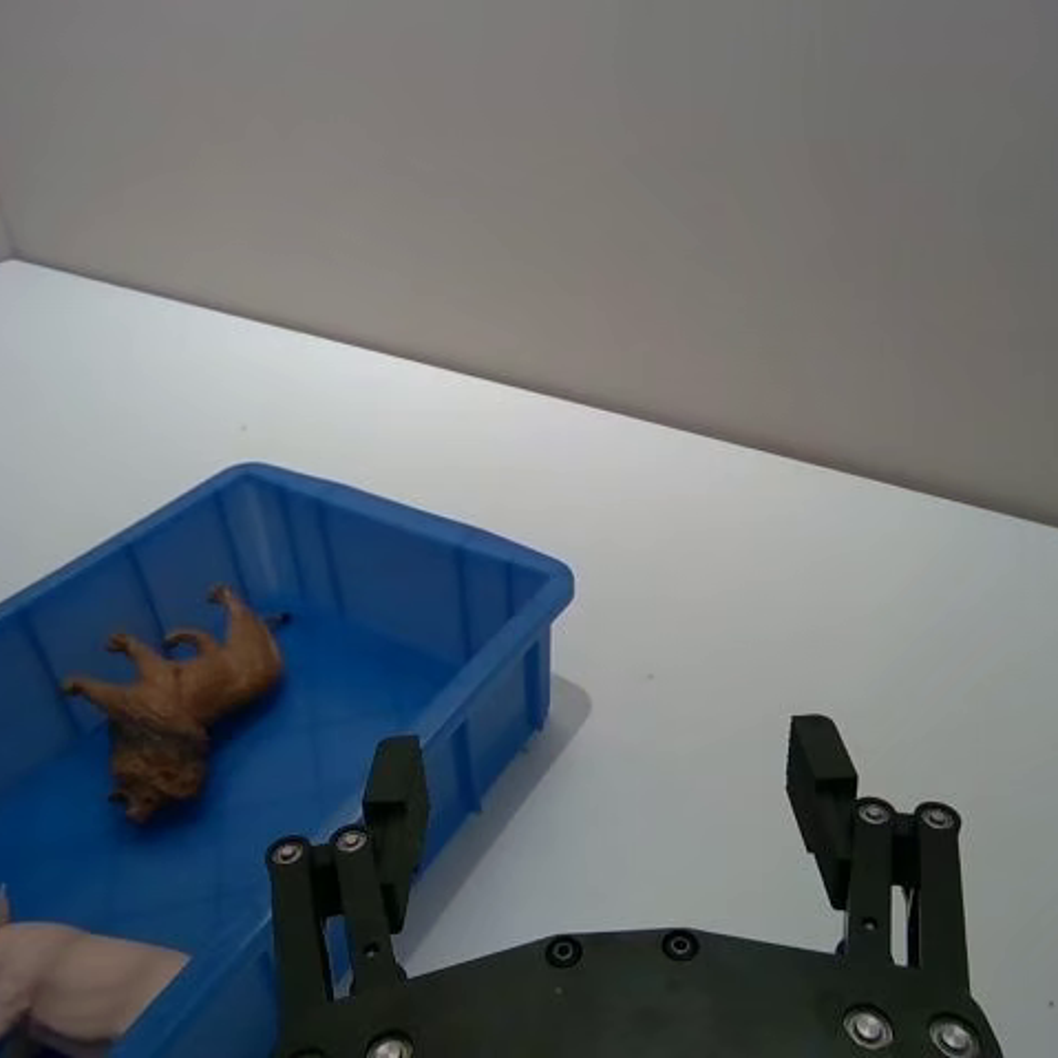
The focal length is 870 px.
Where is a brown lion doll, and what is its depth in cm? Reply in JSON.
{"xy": [175, 696], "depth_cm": 33.0}
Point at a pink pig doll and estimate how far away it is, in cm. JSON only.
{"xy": [47, 972], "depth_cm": 23.9}
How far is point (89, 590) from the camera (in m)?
0.336
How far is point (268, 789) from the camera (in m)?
0.333
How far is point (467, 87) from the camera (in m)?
0.526
